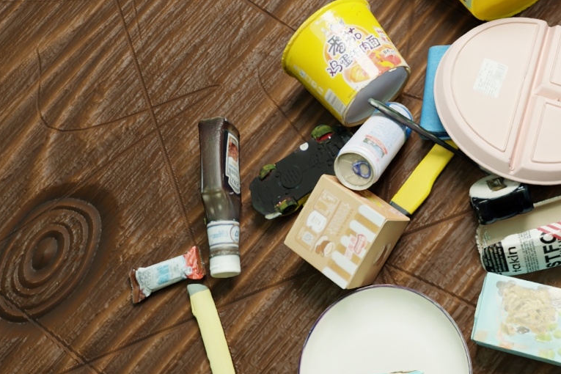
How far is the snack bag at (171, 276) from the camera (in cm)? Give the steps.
Edges: (132, 287), (201, 261)
Real size across the view ≈ 9.4 cm
Size in the image = √((201 − 132)² + (287 − 261)²) = 74 px
Focal length ≈ 670 px
Depth = focal length × real size ÷ size in the image = 670 × 9.4 ÷ 74 = 85.1 cm
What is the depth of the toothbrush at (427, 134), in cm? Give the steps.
Edges: (368, 103), (472, 160)
Real size across the view ≈ 14.0 cm
Size in the image = √((472 − 368)² + (160 − 103)²) = 119 px
Depth = focal length × real size ÷ size in the image = 670 × 14.0 ÷ 119 = 78.8 cm
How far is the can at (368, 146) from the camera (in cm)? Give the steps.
Edges: (407, 108), (341, 184)
Real size across the view ≈ 11.7 cm
Size in the image = √((407 − 341)² + (184 − 108)²) = 101 px
Depth = focal length × real size ÷ size in the image = 670 × 11.7 ÷ 101 = 77.6 cm
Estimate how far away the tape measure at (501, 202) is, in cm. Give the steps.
Edges: (470, 204), (528, 187)
Real size across the view ≈ 6.8 cm
Size in the image = √((528 − 470)² + (204 − 187)²) = 60 px
Depth = focal length × real size ÷ size in the image = 670 × 6.8 ÷ 60 = 75.9 cm
